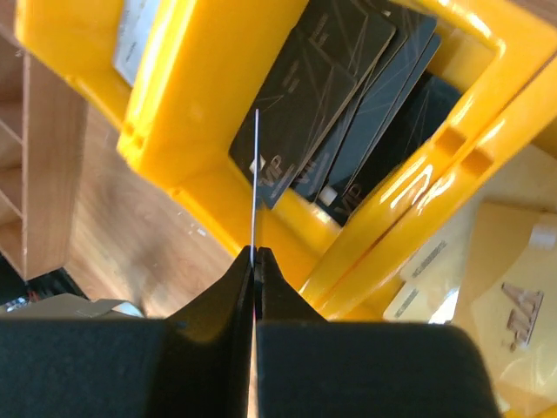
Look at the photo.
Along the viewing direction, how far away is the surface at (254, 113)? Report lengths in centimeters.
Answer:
22.2 cm
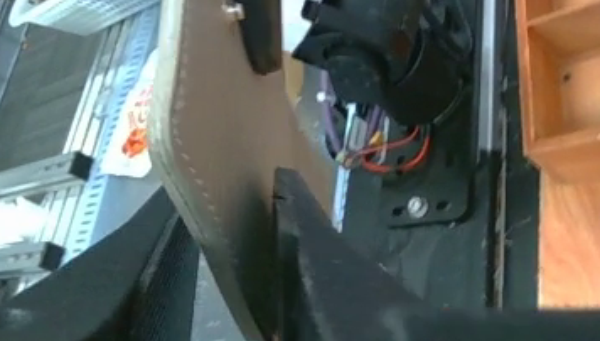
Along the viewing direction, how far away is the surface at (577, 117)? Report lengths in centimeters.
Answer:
45.2 cm
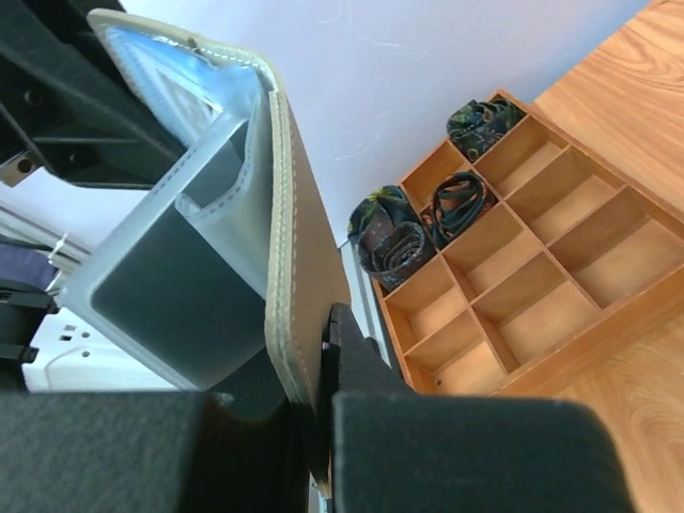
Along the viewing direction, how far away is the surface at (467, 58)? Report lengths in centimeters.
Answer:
57.5 cm
